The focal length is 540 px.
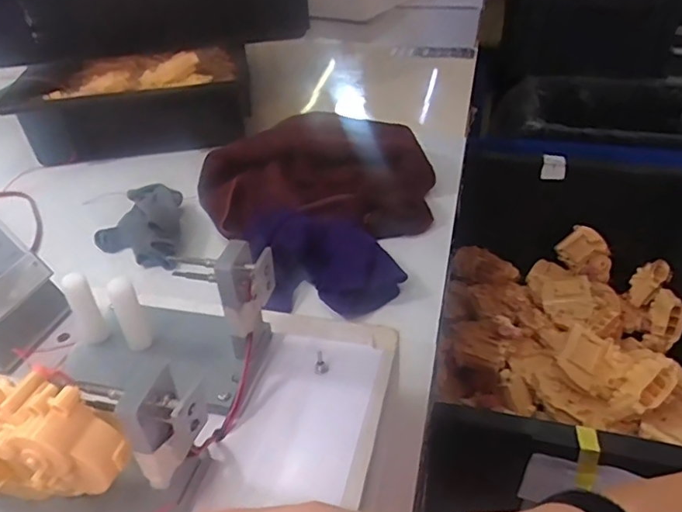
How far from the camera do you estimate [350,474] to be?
0.284m

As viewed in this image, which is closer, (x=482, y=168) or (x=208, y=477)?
(x=208, y=477)

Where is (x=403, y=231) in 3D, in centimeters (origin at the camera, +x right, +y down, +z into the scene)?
(6.7, -2.6, 57.5)

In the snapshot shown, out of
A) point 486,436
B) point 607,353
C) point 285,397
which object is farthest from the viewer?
point 607,353

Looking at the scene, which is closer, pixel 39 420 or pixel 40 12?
pixel 39 420

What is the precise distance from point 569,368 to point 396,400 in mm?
357

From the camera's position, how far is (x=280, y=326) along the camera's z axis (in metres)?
0.374

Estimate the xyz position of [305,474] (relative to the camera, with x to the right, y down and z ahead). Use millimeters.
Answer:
(-19, 116, 287)

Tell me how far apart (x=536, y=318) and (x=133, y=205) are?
1.868 feet

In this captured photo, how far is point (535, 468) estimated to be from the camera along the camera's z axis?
485mm

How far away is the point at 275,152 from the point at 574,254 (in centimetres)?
54.9

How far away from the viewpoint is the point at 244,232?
0.557 m

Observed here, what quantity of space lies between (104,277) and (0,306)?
0.202 m

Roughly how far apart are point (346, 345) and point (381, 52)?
1.065 m

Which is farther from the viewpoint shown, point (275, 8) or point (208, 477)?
point (275, 8)

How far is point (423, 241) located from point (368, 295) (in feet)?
0.358

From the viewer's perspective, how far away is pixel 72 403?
9.03 inches

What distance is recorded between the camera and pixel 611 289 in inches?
34.57

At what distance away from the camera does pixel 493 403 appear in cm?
70.9

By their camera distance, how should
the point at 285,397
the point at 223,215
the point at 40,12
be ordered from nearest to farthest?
the point at 285,397 → the point at 223,215 → the point at 40,12

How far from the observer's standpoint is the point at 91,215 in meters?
0.624

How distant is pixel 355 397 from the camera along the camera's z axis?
0.325 m

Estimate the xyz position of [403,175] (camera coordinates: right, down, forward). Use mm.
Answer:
(71, -91, 614)
